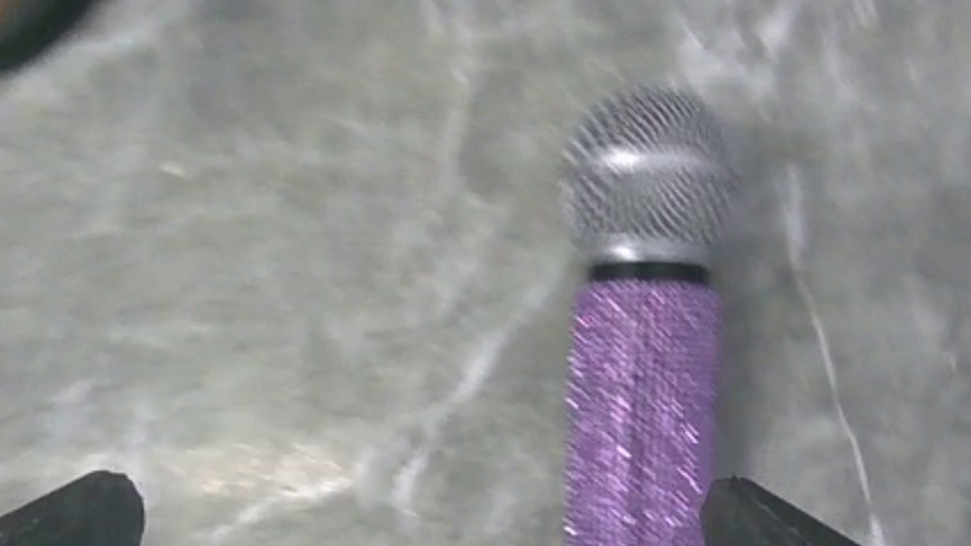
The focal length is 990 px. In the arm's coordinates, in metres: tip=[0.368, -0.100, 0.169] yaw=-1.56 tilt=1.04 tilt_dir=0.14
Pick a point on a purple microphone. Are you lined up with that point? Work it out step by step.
Purple microphone: pixel (645, 183)
Going straight down, the gripper lands at: (542, 508)
Gap right in the image ≈ 0.034 m
Gap up in the image ≈ 0.086 m
Image right, in the arm's axes = (cos(yaw), sin(yaw)) = (cos(-1.56), sin(-1.56)) = (0.011, -1.000)
Image up, in the arm's axes = (-sin(yaw), cos(yaw)) = (1.000, 0.011)
Move = gap right × image right + gap up × image up = 0.034 × (0.011, -1.000) + 0.086 × (1.000, 0.011) = (0.086, -0.033) m
Goal = tip + move = (0.368, -0.100) + (0.086, -0.033) = (0.454, -0.133) m
Length of the move = √(0.086² + (-0.033)²) = 0.092 m
Lined up (within 0.02 m)? 0.092 ≥ 0.02, so no
